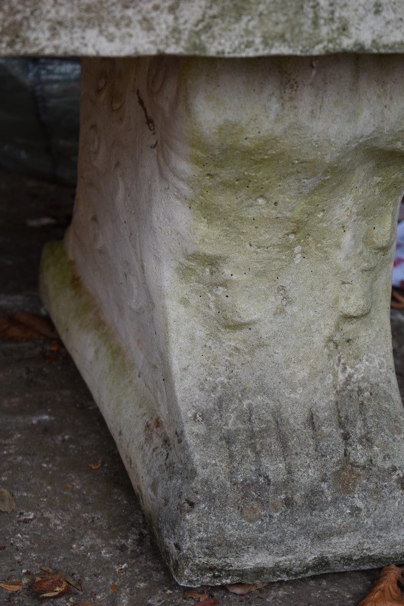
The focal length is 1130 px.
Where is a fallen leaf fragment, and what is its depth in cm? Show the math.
Pixel: (63, 576)
Endpoints: (40, 566), (82, 587)
Apparent size = √((82 − 40)² + (587 − 566)²) = 47 px
True size ≈ 4.0 cm
Distance = focal length × true size ÷ apparent size = 1130 × 4.0 ÷ 47 = 96.2 cm
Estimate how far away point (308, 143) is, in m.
0.874
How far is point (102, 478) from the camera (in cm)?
109.0
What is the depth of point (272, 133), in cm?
86.1
